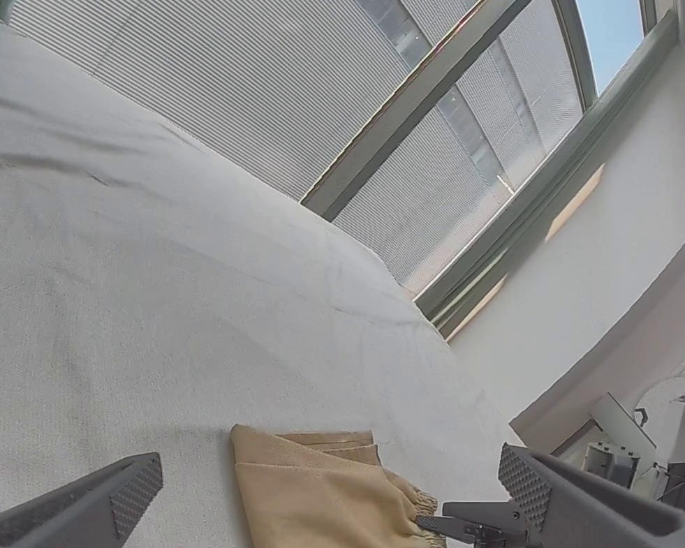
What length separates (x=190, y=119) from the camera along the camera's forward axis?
42.12 inches

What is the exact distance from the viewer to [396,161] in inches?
59.94

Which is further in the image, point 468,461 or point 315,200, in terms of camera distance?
point 315,200

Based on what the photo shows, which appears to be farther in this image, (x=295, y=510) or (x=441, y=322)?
(x=441, y=322)

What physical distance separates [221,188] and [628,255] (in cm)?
204.1

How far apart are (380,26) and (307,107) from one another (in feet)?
1.36

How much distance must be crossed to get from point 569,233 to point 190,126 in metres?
2.03

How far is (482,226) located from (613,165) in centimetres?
92.0

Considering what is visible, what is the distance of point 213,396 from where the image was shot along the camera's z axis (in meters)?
0.31

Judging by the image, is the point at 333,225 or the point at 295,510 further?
the point at 333,225

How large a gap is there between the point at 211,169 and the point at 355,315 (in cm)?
51.5

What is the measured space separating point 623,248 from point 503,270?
70.5 centimetres

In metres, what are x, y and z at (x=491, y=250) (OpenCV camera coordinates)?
(0.863, -0.137, 2.011)

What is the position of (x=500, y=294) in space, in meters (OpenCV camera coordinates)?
(0.950, 0.120, 2.087)

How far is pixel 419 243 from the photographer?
6.350ft

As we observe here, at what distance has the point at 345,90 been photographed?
1.30 meters

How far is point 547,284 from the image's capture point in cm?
193.0

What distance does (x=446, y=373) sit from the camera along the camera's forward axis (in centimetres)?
96.5

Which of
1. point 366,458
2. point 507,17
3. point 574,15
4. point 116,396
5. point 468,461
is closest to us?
point 116,396

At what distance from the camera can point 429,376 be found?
83.6cm

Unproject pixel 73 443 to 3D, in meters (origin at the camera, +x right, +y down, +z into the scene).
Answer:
(-0.171, 0.109, 0.183)

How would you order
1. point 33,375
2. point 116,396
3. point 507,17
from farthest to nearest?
point 507,17 → point 116,396 → point 33,375

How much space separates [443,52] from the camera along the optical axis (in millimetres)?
1325
